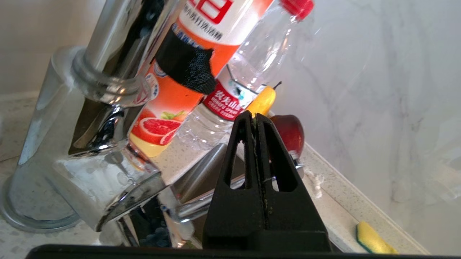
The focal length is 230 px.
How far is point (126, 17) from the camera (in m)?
0.095
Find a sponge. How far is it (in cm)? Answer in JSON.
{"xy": [370, 240], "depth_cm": 39.8}
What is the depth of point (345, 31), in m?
0.387
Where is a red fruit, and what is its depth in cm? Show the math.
Location: (157, 128)
Edges: (139, 129), (174, 133)
Size in pixels = √((174 - 139)² + (133 - 129)²) = 35 px
True size ≈ 3.2 cm
Depth = focal length · true size / size in pixels = 230 · 3.2 / 35 = 21.0 cm
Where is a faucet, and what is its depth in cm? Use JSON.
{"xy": [85, 177], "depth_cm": 11.4}
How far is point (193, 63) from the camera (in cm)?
17.9
